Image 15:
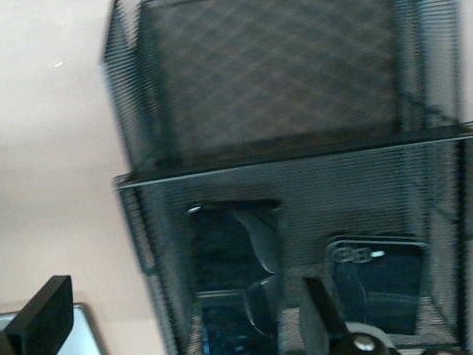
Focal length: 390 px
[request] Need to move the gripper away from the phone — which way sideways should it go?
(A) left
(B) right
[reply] (A) left
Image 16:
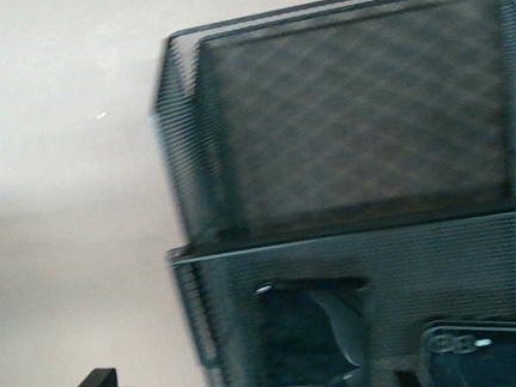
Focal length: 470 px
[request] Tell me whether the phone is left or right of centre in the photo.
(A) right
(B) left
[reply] (A) right
